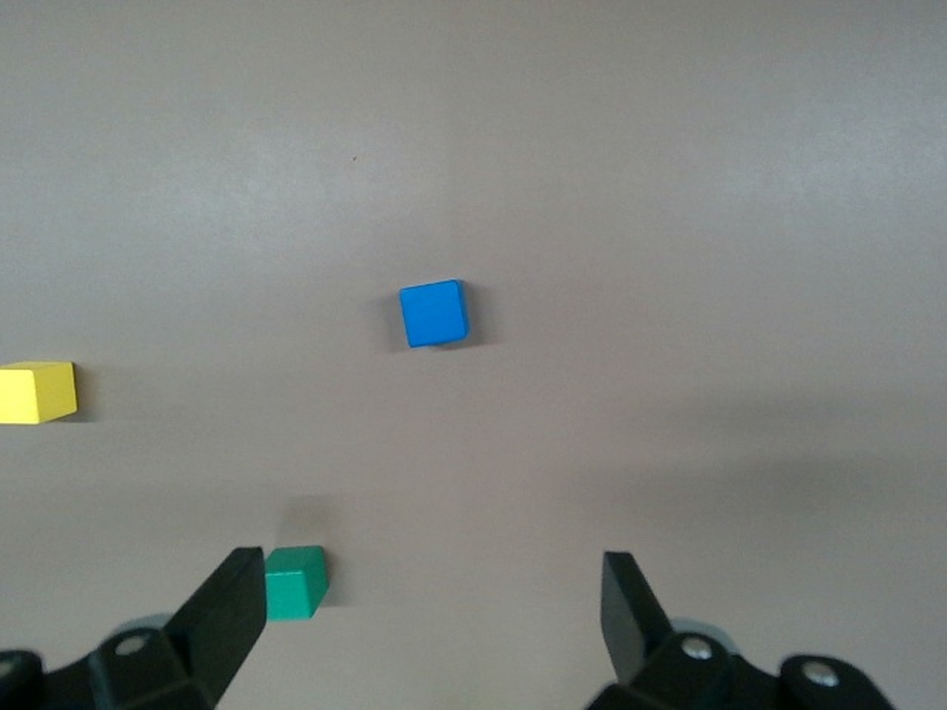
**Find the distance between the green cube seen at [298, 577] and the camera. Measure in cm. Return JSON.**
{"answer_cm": 52.3}

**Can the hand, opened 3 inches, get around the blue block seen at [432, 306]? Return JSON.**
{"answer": true}

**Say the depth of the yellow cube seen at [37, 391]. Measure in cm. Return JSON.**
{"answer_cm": 51.1}

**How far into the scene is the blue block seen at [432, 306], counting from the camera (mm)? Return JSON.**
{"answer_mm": 472}

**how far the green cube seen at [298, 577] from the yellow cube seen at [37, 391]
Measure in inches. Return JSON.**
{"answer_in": 11.4}

